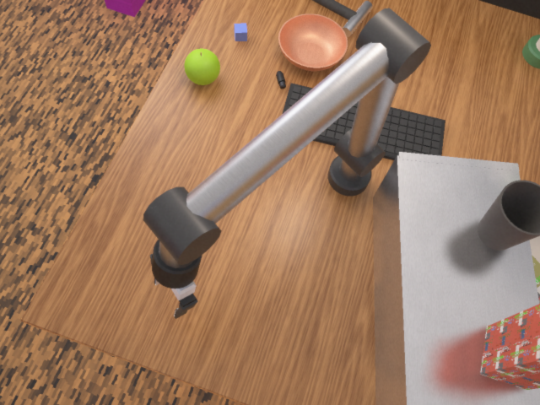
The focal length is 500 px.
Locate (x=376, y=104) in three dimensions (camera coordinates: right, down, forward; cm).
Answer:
(16.0, -14.7, 74.4)

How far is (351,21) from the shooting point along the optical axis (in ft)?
3.936

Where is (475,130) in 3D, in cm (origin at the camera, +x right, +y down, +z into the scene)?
(46.6, -16.4, 112.1)

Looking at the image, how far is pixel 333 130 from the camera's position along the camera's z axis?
1077mm

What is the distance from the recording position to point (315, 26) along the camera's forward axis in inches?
46.83

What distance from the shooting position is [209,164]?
3.423ft

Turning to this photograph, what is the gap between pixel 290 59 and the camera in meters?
1.112

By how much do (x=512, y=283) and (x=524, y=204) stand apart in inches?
4.99

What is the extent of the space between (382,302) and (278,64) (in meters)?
0.601

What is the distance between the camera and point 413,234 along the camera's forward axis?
0.814 metres

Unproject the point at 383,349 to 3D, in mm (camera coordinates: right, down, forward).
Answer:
(194, 252, 849)

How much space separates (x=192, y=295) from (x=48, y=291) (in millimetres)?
337

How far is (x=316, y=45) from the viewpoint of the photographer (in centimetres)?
119.1

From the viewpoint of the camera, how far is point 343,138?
0.927 metres

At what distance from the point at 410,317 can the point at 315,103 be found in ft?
1.194

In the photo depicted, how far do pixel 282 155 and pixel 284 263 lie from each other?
0.387 meters

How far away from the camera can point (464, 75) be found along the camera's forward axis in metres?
1.186

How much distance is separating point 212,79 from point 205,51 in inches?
2.42
